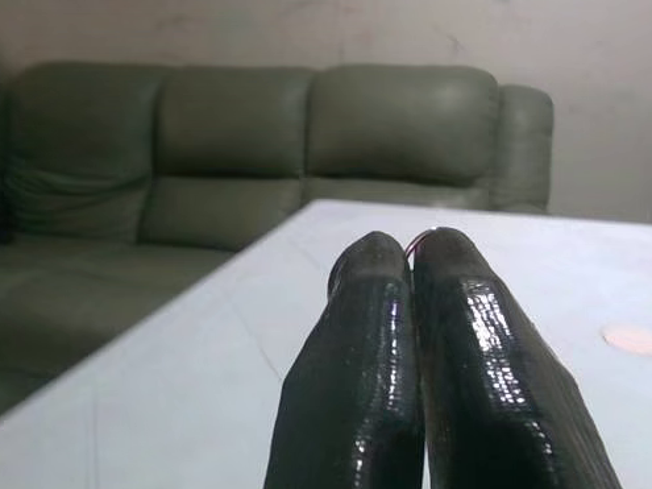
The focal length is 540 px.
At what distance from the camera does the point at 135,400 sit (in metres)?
0.33

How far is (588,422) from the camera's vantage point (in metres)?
0.06

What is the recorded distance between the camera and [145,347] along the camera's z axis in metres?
0.39

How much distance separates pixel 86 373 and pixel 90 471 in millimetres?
99

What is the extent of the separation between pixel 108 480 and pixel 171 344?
135 millimetres

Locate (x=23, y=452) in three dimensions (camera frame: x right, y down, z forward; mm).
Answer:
(-150, 103, 282)

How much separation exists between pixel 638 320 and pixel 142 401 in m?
0.38

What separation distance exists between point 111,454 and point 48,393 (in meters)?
0.08

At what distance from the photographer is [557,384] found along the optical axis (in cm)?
6.2

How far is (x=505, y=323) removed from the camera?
67 millimetres

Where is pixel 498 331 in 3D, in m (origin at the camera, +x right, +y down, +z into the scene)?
(0.022, 0.011, 0.066)

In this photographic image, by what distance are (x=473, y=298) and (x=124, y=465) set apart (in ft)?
0.82

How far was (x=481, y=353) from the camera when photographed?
2.52 inches

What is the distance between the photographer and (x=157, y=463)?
0.27m

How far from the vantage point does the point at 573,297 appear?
18.52 inches

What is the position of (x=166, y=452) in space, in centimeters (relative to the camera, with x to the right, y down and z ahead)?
(-7.9, 10.4, 27.8)

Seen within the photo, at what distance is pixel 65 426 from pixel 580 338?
13.58 inches

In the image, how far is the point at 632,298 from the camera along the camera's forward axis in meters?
0.47
